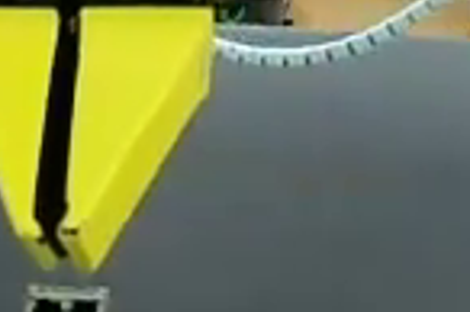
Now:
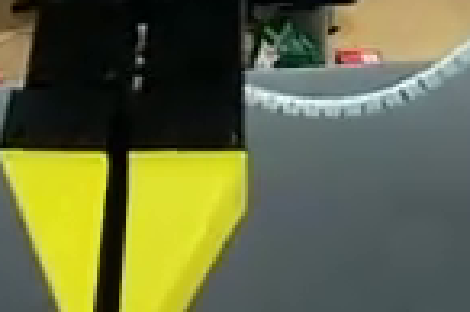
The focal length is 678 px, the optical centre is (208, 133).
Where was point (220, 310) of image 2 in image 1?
[144, 247]
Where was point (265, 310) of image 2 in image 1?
[193, 252]
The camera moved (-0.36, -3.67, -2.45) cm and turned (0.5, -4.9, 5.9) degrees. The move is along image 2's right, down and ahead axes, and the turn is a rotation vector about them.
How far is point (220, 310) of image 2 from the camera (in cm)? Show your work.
Same point in image 1: (144, 247)
Lens distortion: too large to triangulate
Depth ≈ 38.3 cm
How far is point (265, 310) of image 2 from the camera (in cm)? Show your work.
Same point in image 1: (193, 252)
Lens distortion: too large to triangulate
Depth ≈ 38.0 cm
